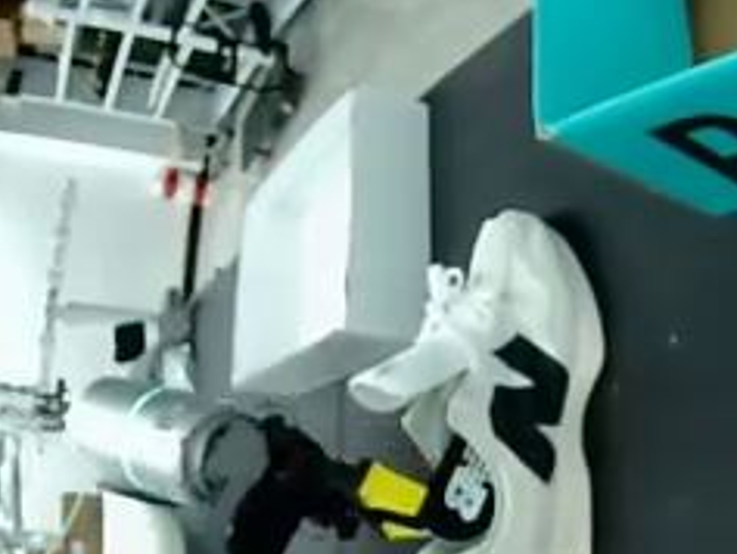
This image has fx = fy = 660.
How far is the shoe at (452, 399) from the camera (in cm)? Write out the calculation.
Real size ≈ 16.5 cm
Edge pixels: (356, 399), (586, 399)
Apparent size = 586 - 356 = 230 px
Depth = focal length × real size / apparent size = 660 × 16.5 / 230 = 47.3 cm
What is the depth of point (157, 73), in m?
4.26
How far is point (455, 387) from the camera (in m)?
0.46
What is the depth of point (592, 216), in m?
0.50
